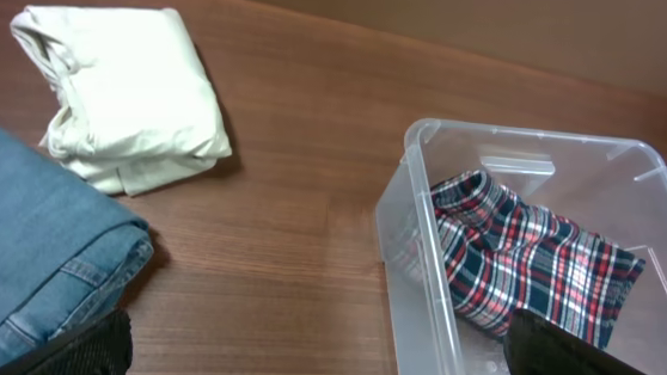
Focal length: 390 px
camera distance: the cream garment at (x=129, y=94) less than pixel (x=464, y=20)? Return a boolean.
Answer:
True
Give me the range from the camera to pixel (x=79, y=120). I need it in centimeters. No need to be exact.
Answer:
About 34 cm.
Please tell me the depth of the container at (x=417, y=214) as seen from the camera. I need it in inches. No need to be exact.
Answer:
About 12 in.
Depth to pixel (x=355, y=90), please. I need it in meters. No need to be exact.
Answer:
About 0.51 m.
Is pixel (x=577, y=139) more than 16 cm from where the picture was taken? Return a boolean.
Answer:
True
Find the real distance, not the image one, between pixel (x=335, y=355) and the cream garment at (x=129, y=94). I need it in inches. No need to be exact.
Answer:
About 12 in.
